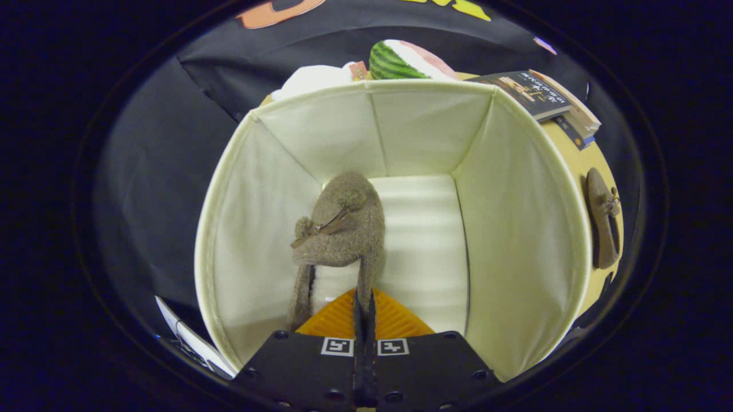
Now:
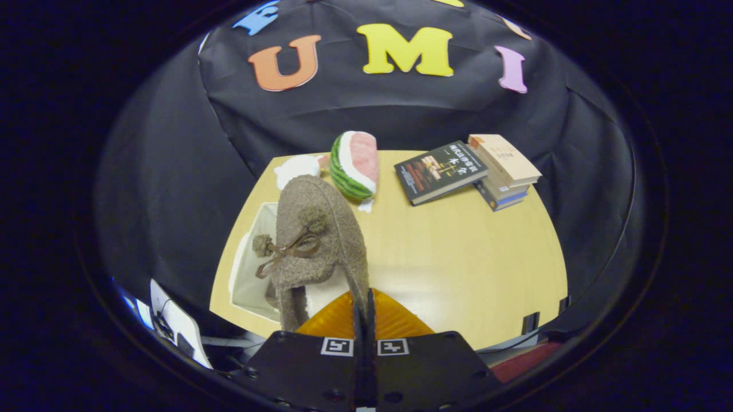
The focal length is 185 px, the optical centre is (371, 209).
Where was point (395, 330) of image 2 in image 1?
on the gripper
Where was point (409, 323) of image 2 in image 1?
on the gripper
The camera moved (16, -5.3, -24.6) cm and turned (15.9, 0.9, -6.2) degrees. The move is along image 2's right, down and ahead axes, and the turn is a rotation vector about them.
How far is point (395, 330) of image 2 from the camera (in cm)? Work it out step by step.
Match in image 1: it moves with the camera, so can't triangulate
Depth ≈ 7.8 cm
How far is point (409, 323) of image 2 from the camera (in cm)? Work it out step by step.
Match in image 1: it moves with the camera, so can't triangulate
Depth ≈ 8.5 cm
